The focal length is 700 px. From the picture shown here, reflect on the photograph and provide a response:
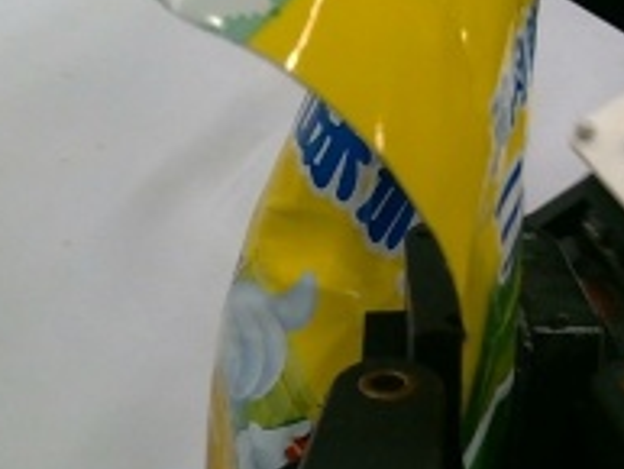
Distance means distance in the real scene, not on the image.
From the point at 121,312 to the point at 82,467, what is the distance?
6.4 cm

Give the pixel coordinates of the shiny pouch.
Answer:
(405,169)

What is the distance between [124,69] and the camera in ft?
1.206

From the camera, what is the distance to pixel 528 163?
0.397 meters

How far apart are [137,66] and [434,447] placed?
1.111 ft

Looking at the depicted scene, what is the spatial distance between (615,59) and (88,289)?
375mm

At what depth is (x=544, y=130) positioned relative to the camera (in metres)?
0.415

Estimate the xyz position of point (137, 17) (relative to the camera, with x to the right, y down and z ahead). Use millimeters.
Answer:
(-90, -113, 389)

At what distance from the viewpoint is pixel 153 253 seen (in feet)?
1.033

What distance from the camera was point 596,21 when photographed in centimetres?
48.7

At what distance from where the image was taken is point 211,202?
336 millimetres

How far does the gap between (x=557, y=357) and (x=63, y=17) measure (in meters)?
0.359

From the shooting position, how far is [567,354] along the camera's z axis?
74 mm

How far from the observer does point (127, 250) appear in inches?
12.35

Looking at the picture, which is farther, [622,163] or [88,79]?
[88,79]

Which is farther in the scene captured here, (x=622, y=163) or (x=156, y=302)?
(x=156, y=302)

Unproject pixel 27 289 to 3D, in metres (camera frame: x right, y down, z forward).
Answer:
(-0.111, 0.022, 0.295)

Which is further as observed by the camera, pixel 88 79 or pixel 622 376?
pixel 88 79
